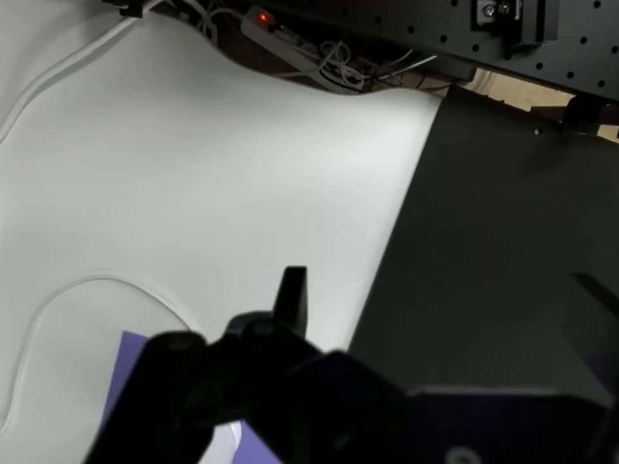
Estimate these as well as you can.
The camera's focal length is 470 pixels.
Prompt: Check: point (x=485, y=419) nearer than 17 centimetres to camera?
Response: Yes

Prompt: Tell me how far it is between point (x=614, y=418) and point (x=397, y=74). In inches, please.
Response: Around 19.7 inches

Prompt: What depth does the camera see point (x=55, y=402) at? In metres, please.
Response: Around 0.686 metres

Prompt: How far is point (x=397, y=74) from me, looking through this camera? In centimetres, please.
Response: Around 52.6 centimetres

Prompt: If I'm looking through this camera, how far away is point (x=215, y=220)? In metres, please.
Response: Around 0.593 metres

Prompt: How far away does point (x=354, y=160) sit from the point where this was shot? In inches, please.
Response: Around 22.1 inches

